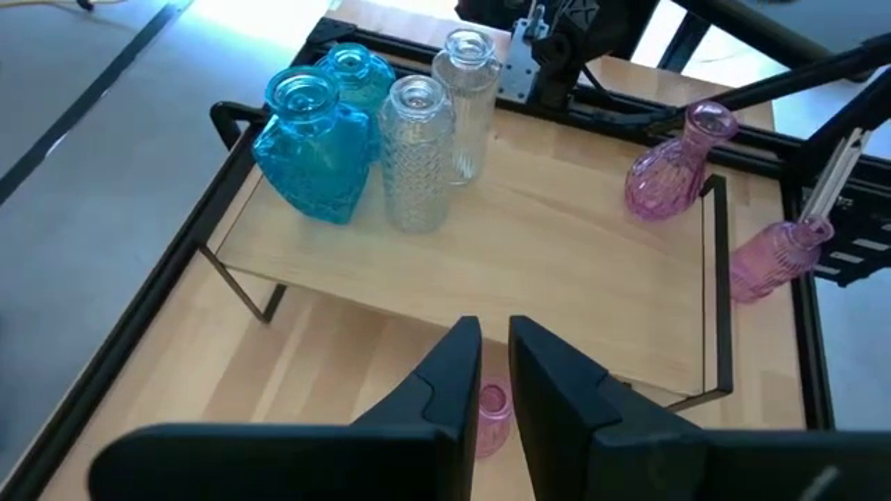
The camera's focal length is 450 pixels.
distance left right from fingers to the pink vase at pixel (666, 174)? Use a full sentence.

The arm's lateral step to align the jaws with the pink vase at pixel (666, 174) is 17.3 centimetres to the right.

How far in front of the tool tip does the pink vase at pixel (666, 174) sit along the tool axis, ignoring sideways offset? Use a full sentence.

For the fingertips to be even with the pink vase at pixel (666, 174), the arm must advance 28.6 centimetres.

